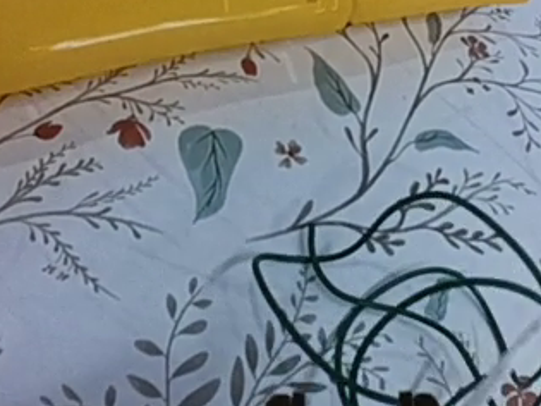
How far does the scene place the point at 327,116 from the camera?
0.196 metres

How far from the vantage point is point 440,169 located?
19.8 centimetres

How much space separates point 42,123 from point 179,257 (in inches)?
2.21

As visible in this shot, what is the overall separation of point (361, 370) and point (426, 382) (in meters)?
0.019

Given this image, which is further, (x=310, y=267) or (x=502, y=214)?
(x=502, y=214)

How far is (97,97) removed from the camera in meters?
0.171

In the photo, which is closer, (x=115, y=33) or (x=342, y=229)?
(x=115, y=33)

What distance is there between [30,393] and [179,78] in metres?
0.108

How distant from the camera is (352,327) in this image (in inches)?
6.08

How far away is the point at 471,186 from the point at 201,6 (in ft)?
0.366

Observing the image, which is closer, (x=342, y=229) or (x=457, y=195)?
(x=342, y=229)

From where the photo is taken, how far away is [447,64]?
23.6 cm

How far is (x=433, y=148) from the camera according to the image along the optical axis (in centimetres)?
20.3

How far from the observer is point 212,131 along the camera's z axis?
0.177 metres

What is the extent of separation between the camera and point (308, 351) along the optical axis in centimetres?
14.7

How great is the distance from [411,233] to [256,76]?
74 millimetres

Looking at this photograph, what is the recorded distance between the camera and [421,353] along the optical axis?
0.510 feet

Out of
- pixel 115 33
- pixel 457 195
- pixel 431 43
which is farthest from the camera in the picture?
pixel 431 43

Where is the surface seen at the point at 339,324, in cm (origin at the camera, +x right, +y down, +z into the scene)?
(1.8, 3.3, 15.4)

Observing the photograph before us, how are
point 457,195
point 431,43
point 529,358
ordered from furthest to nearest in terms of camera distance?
point 431,43 > point 457,195 > point 529,358

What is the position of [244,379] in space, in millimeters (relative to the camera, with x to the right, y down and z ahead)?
(-7, 43, 139)

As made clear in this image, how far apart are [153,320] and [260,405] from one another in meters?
0.032

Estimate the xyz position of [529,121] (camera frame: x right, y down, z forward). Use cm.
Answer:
(11.1, -3.3, 23.2)
